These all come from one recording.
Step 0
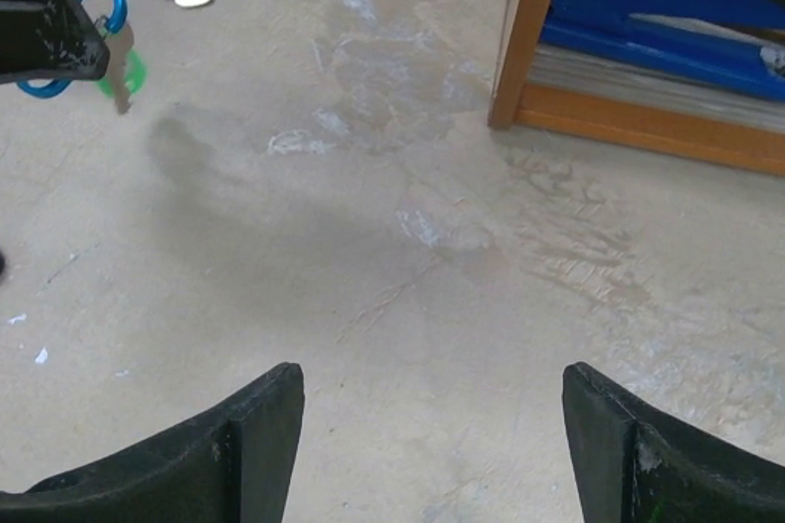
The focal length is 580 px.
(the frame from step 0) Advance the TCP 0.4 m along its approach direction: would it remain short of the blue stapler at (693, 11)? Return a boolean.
False
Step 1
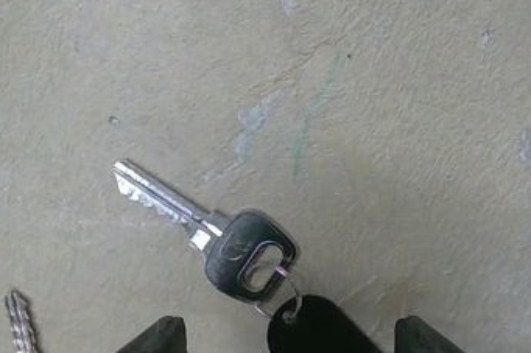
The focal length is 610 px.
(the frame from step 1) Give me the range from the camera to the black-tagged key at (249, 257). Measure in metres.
It's about 0.165 m away.
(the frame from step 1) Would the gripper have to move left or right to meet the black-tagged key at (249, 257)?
Going by the photo, left.
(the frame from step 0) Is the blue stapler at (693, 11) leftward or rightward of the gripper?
Right!
